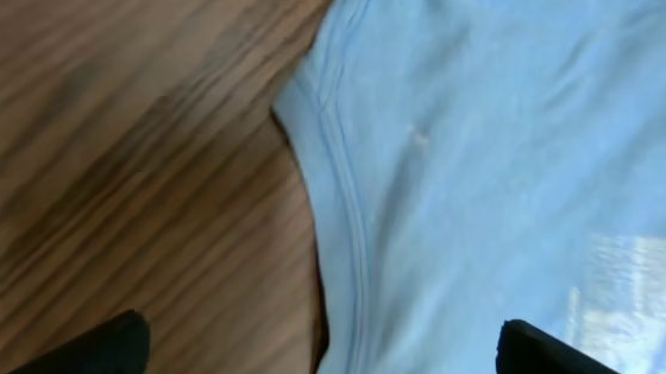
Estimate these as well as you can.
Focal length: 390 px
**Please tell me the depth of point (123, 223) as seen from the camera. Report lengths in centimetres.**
14

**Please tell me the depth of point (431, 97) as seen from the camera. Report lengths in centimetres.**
17

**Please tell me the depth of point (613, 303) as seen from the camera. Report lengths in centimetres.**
21

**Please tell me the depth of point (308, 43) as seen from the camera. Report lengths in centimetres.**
15

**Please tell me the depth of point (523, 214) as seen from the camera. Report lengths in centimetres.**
19

